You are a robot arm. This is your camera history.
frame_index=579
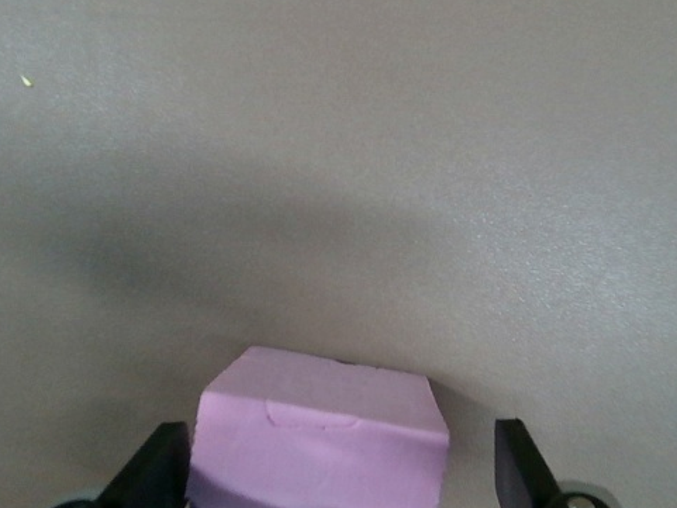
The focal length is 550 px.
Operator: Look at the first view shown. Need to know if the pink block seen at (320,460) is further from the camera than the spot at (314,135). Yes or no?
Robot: no
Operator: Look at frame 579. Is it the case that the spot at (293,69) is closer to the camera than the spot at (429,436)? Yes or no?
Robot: no
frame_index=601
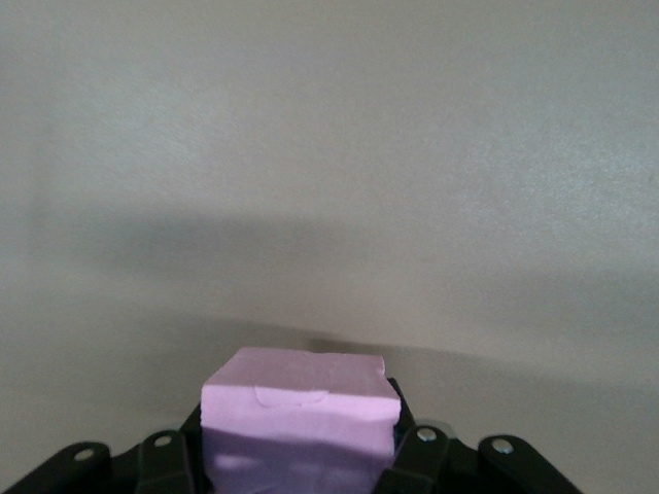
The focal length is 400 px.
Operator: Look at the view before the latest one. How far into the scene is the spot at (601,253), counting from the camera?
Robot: 7.2 inches
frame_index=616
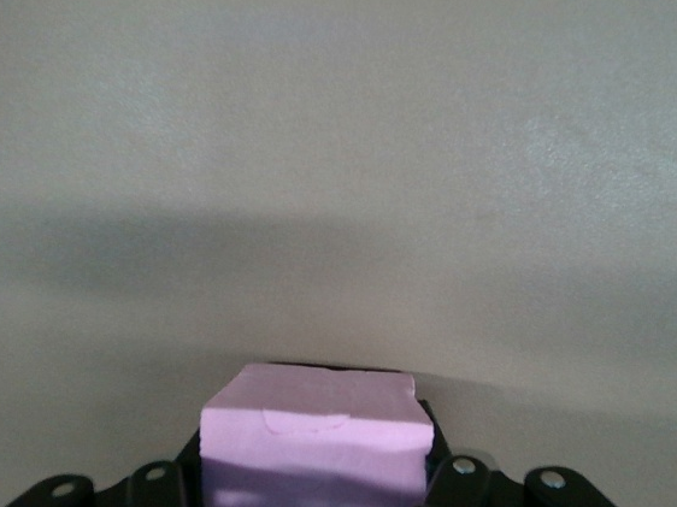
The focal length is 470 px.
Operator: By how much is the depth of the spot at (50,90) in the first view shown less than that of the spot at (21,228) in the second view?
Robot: 1.5 inches
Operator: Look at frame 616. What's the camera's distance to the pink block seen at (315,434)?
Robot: 4.7 inches
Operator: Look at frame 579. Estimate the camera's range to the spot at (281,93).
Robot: 7.4 inches
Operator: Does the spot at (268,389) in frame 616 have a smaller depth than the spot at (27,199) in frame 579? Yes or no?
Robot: yes
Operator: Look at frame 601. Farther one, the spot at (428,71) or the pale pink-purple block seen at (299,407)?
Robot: the spot at (428,71)
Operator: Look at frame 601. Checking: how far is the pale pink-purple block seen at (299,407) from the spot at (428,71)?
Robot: 6.7 inches
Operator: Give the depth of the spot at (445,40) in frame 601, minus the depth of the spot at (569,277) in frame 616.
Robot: 1.1 inches
